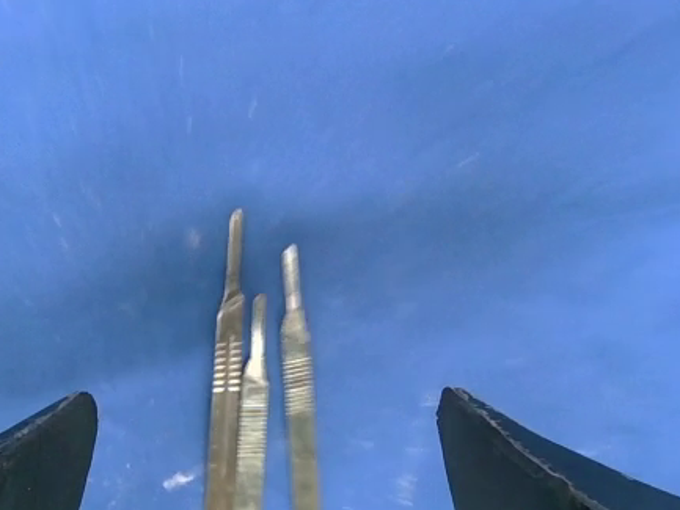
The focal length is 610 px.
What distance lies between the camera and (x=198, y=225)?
7.85 inches

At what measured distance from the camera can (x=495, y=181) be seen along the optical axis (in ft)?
0.749

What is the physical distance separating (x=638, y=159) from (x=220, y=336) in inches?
6.80

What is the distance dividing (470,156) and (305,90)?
0.064m

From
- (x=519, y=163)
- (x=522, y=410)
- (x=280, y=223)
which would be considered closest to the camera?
(x=280, y=223)

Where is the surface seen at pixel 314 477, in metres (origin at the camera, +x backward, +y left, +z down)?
(-0.239, 0.010, 0.089)

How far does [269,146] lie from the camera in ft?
0.659

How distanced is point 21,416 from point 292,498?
107 mm

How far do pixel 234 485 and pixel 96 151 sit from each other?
0.133 m

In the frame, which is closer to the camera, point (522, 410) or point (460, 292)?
point (460, 292)

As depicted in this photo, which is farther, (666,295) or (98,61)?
(666,295)

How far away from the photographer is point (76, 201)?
7.38 inches

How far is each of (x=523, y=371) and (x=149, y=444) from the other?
15.3 cm

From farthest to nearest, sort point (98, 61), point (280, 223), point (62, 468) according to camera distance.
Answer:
point (280, 223) → point (98, 61) → point (62, 468)

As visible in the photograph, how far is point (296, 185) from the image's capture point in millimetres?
206

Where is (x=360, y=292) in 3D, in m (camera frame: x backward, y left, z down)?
(-0.223, -0.007, 0.014)

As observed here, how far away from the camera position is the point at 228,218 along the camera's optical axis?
20.2cm

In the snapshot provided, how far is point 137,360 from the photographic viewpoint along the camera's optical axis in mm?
205

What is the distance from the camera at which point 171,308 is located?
20.4 cm

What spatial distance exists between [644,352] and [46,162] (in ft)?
0.821

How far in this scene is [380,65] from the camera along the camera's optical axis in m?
0.207

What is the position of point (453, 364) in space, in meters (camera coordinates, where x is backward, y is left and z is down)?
(-0.245, -0.045, 0.044)

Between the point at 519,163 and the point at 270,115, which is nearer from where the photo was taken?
the point at 270,115
